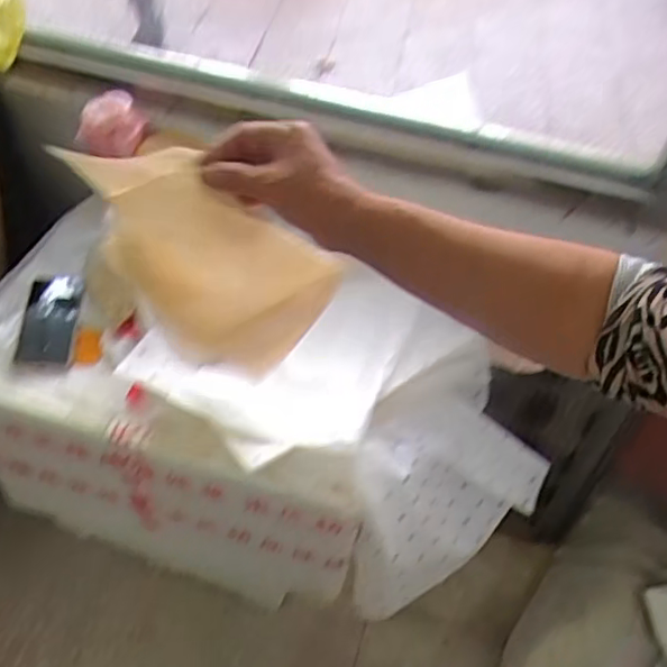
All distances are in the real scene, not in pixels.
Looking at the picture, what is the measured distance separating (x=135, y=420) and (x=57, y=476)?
217mm

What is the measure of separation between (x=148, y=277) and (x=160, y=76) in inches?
22.56

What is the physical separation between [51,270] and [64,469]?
0.290 metres

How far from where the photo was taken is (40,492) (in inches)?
41.77

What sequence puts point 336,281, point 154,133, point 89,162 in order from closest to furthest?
point 89,162
point 336,281
point 154,133

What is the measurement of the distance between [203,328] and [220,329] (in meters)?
0.017

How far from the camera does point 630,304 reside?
44.5 centimetres

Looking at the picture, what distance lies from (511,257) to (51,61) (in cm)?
92.2

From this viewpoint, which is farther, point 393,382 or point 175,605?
point 175,605

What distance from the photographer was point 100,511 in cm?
105.8

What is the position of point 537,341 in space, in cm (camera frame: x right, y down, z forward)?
(14.7, 0.6, 49.1)

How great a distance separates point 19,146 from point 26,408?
43.9 centimetres

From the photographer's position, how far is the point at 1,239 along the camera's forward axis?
3.728ft

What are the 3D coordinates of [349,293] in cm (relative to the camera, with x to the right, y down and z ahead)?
(2.0, -4.9, 84.0)

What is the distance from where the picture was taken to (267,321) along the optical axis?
2.337 ft

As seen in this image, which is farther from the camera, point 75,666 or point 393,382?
point 75,666

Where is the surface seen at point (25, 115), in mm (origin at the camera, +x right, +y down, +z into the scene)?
(-480, -340, 1063)

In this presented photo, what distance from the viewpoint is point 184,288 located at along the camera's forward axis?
0.639 metres

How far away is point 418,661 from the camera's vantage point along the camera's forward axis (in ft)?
4.044

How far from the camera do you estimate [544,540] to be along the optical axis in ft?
4.608

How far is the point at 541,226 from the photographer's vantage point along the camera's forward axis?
0.958 meters

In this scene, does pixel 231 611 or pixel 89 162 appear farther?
pixel 231 611

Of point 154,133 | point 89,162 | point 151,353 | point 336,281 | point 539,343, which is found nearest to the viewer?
point 539,343
